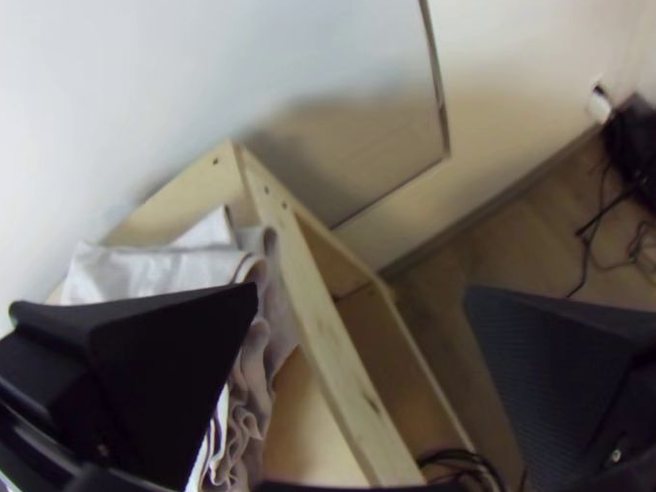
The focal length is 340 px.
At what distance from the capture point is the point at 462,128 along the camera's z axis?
55.7 centimetres

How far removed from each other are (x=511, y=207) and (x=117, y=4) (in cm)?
113.2

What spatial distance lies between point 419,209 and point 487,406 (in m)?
0.63

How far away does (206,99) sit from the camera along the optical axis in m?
0.32

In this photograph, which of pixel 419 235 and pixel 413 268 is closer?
pixel 419 235

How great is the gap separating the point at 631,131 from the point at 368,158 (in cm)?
101.1

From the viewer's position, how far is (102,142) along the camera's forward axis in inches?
11.84

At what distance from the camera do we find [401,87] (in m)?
0.42

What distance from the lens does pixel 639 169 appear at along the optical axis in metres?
0.72

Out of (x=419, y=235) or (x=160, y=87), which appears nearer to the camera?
(x=160, y=87)

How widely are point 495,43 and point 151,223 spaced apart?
54.1 cm

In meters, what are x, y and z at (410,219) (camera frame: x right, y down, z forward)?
(0.191, -0.061, 0.758)

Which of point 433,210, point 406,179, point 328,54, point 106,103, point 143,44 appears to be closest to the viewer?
point 143,44

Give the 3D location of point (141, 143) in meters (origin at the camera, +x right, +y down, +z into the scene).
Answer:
(-0.218, -0.110, 0.328)

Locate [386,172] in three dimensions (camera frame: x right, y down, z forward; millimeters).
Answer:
(102, -129, 572)

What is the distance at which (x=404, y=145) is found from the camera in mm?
532

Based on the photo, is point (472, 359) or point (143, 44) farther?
point (472, 359)

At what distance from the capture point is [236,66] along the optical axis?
30.6 cm

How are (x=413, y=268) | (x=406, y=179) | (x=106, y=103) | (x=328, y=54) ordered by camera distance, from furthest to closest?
(x=413, y=268) → (x=406, y=179) → (x=328, y=54) → (x=106, y=103)

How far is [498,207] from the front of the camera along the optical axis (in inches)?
38.43

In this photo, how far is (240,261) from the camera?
0.647ft

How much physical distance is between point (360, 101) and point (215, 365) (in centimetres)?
40.7

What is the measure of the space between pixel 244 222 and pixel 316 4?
0.23 metres
